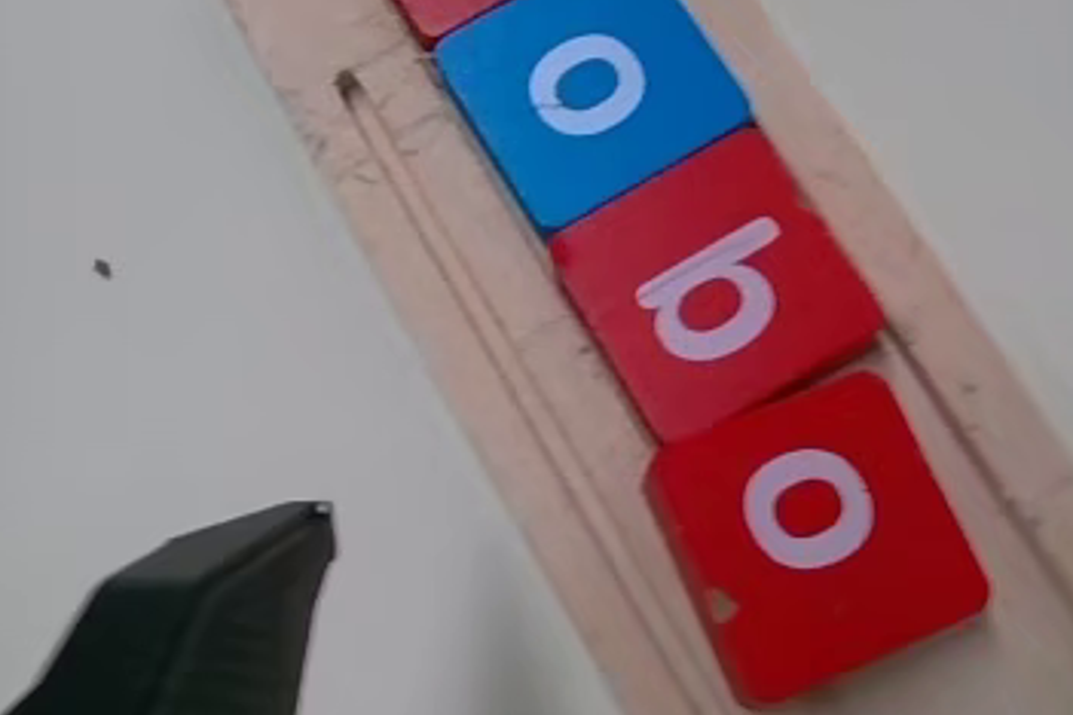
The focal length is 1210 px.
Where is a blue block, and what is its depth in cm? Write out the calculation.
Location: (591, 84)
Opposite edges: (487, 142), (691, 24)
Size in pixels = √((691 - 487)² + (142 - 24)²) = 236 px
Actual size ≈ 3.0 cm
Distance from the camera = focal length · actual size / size in pixels = 1210 · 3.0 / 236 = 15.4 cm
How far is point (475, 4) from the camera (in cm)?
15.8
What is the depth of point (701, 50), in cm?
15.1
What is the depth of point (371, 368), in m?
0.171
